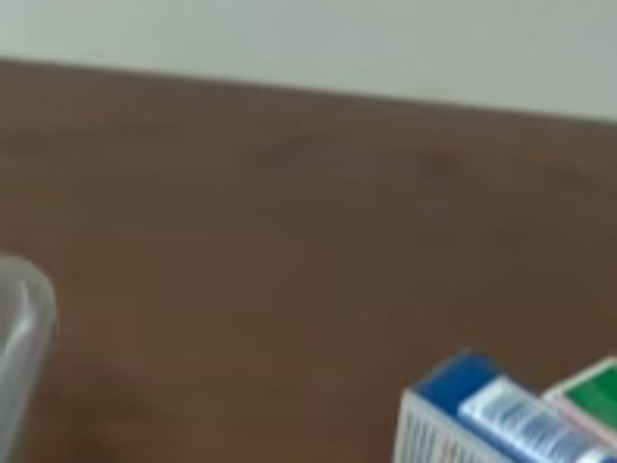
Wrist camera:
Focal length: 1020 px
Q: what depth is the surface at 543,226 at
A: The depth is 53.1 cm.
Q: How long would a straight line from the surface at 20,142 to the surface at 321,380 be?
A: roughly 23.4 cm
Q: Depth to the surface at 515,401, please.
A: Close to 25.2 cm.
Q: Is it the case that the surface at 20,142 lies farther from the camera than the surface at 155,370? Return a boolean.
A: true
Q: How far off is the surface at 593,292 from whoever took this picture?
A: Its depth is about 48.5 cm.
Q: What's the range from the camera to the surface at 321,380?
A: 40.7 cm, roughly.
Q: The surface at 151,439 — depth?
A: Depth: 36.8 cm.
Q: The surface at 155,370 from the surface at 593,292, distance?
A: My estimate is 21.3 cm.
